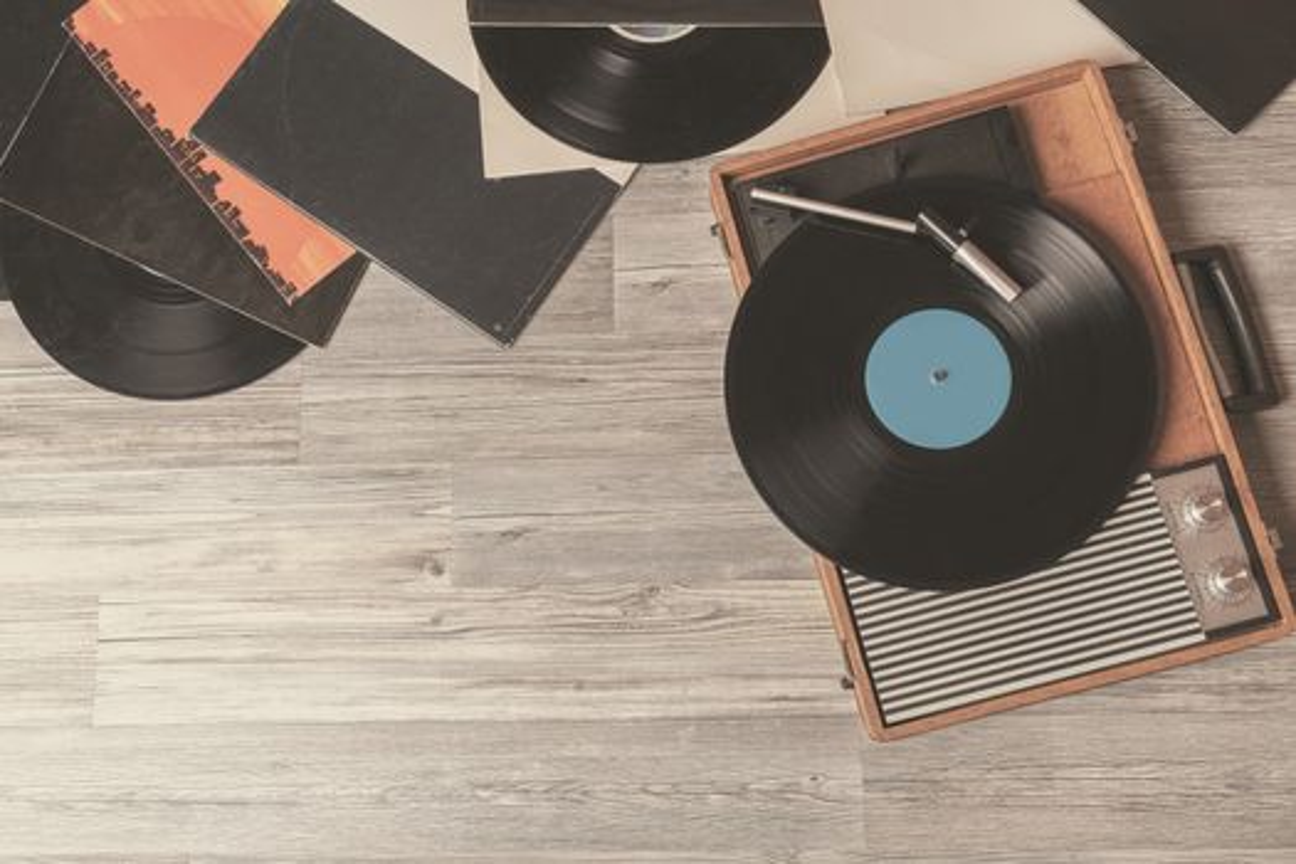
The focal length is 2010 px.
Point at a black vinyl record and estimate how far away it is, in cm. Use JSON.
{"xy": [944, 396], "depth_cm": 138.5}
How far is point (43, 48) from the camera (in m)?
1.609
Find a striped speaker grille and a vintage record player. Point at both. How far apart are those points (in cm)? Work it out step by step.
Striped speaker grille: pixel (1030, 620), depth ~ 139.0 cm
Vintage record player: pixel (1154, 517), depth ~ 138.8 cm
Difference across the image ~ 11.1 cm
Depth difference = 139.0 - 138.8 = 0.2 cm
Total distance = sqrt(difference across the image**2 + depth difference**2) = sqrt(11.1**2 + 0.2**2) = 11.1 cm
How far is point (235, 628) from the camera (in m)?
1.557
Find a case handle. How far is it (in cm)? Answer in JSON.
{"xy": [1230, 324], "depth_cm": 148.2}
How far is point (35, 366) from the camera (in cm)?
158.8
